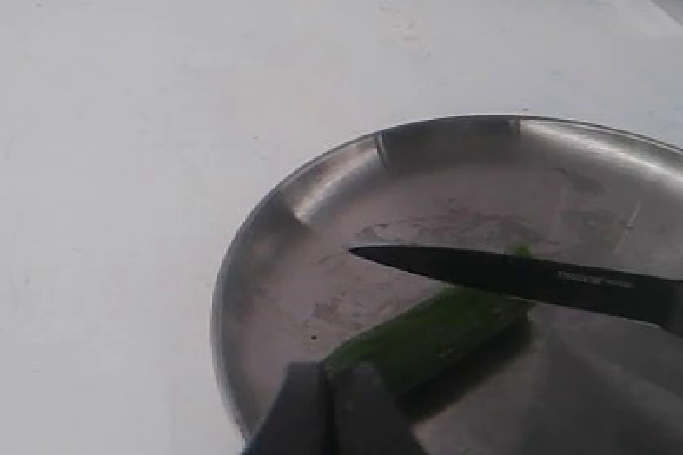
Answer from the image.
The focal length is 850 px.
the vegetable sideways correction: right by 3.9 centimetres
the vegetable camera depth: 29.6 centimetres
